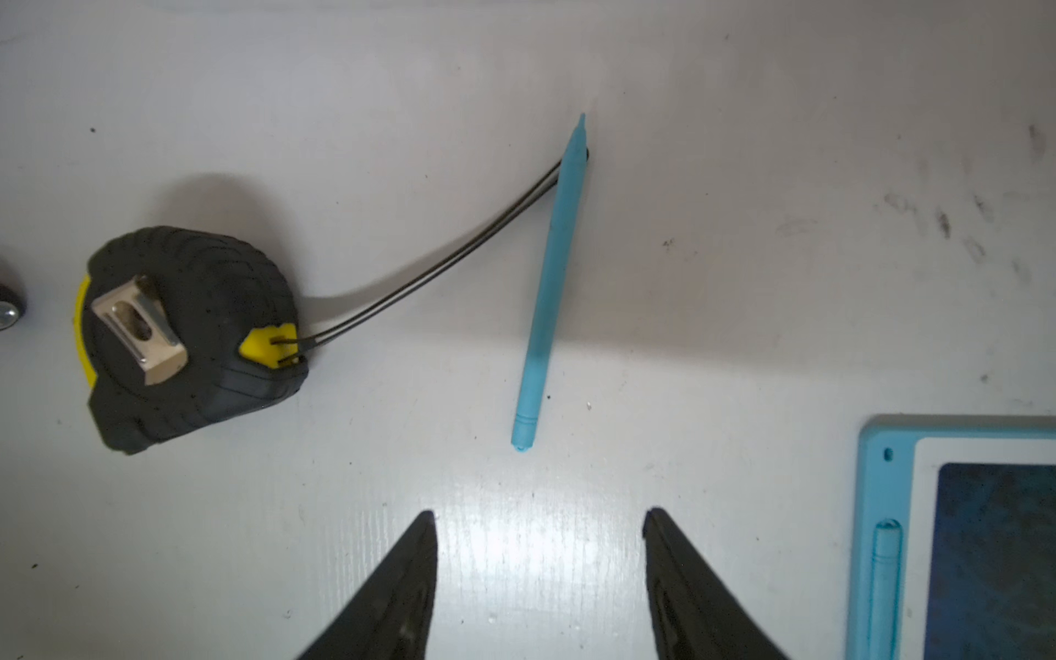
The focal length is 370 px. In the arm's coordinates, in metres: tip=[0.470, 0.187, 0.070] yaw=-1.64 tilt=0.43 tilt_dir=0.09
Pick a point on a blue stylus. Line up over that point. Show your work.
Blue stylus: pixel (573, 163)
Going straight down, the gripper lands at: (542, 449)
Error right in the image ~ 0.011 m
Error up in the image ~ 0.106 m
Image right, in the arm's axes = (cos(yaw), sin(yaw)) = (cos(-1.64), sin(-1.64)) = (-0.069, -0.998)
Image up, in the arm's axes = (-sin(yaw), cos(yaw)) = (0.998, -0.069)
Move = error right * image right + error up * image up = 0.011 * (-0.069, -0.998) + 0.106 * (0.998, -0.069) = (0.105, -0.018) m
New position = tip + move = (0.470, 0.187) + (0.105, -0.018) = (0.575, 0.169) m
Length of the move = sqrt(0.105**2 + (-0.018)**2) = 0.107 m
Lined up to begin with (within 0.02 m)? 0.107 >= 0.02, so no
